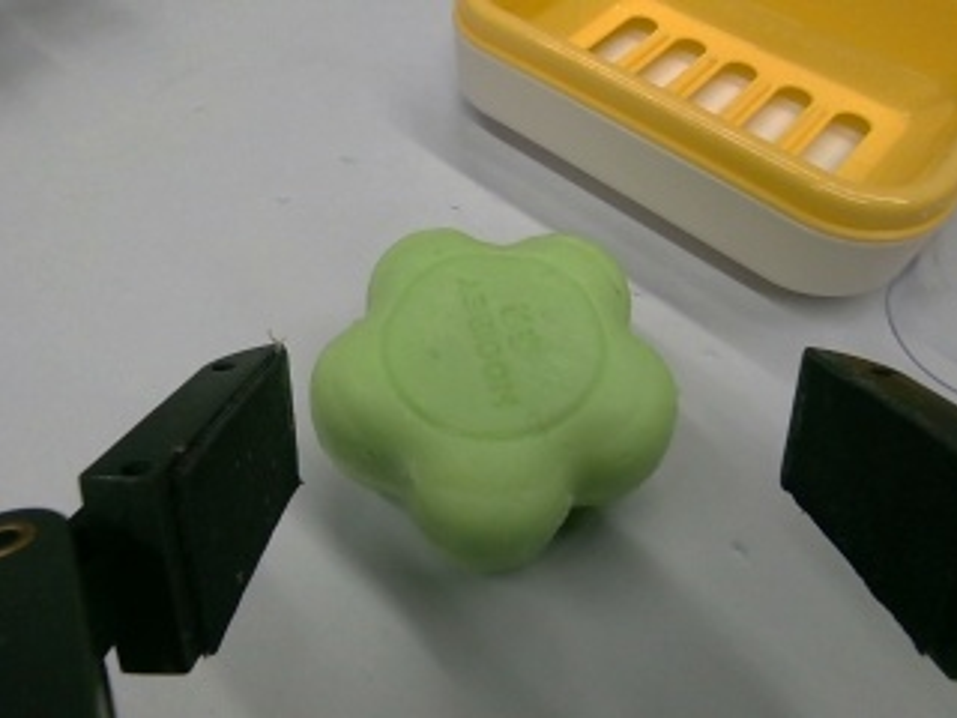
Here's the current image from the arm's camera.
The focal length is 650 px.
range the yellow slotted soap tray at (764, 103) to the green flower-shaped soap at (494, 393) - 13.4 cm
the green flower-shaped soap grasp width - 6.0 cm
